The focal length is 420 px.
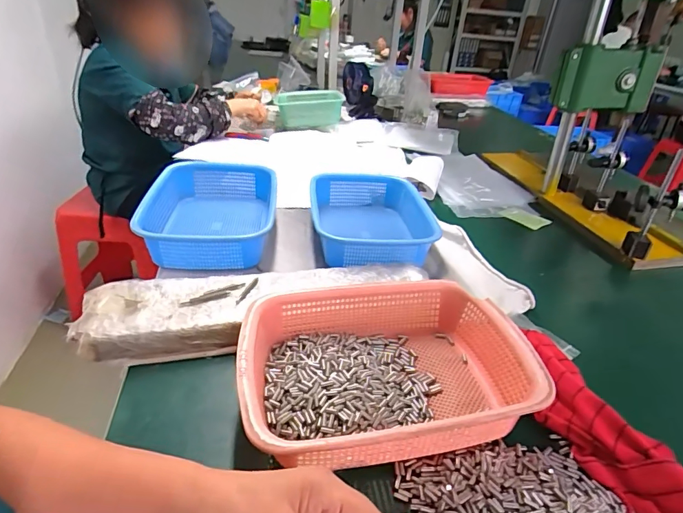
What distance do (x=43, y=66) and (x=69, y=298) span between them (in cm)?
80.8

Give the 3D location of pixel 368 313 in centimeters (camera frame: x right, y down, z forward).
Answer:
(3.5, 7.3, 54.0)

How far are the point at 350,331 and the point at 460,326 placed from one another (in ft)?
0.466

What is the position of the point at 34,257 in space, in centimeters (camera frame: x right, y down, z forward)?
(-108.4, 0.5, 150.8)

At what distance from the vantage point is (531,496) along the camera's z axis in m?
0.358

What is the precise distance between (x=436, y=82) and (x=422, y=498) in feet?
5.901

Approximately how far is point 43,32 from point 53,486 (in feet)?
4.241

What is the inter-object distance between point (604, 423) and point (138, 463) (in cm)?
42.0

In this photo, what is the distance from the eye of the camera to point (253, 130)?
4.289 ft

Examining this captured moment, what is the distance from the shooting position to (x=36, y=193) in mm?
1411

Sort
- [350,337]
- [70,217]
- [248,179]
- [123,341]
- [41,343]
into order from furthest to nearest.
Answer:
[41,343] → [70,217] → [248,179] → [350,337] → [123,341]

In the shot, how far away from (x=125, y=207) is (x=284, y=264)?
2.748ft

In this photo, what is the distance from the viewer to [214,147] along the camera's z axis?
1.180 meters

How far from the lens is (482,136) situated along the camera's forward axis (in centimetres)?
169.3

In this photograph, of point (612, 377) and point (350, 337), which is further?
point (612, 377)

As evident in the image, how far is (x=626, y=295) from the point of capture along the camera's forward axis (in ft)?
2.409

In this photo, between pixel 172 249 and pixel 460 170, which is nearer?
pixel 172 249

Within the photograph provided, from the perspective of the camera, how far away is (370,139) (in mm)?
1321

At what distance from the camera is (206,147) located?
1174mm

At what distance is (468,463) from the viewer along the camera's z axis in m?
0.394

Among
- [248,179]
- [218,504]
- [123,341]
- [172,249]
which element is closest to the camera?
[218,504]

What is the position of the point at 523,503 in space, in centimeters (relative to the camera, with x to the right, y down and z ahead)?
(15.6, 21.1, 35.4)

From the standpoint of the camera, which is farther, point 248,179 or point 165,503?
point 248,179
